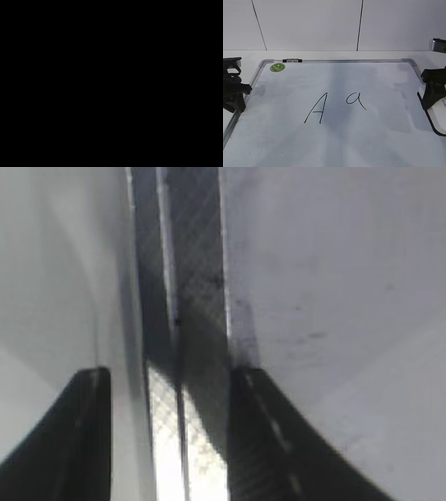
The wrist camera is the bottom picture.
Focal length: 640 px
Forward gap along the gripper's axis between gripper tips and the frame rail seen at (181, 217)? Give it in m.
About 0.015 meters.

